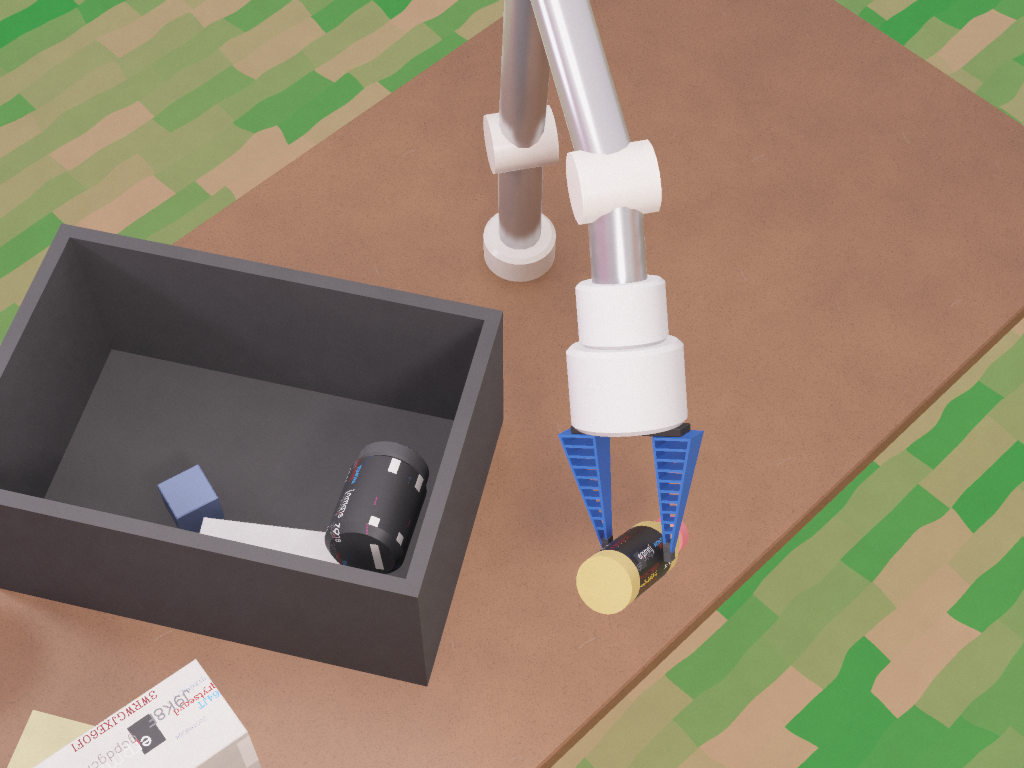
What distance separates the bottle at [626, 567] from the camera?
Around 1.11 m
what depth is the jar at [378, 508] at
Around 1.24 m
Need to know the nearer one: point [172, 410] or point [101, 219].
Point [172, 410]
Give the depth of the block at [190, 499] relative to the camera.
Around 1.33 m
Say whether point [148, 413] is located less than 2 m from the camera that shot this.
Yes
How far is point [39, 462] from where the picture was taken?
Around 1.35 m
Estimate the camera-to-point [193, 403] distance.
Around 1.43 m
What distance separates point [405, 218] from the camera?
Around 1.55 m
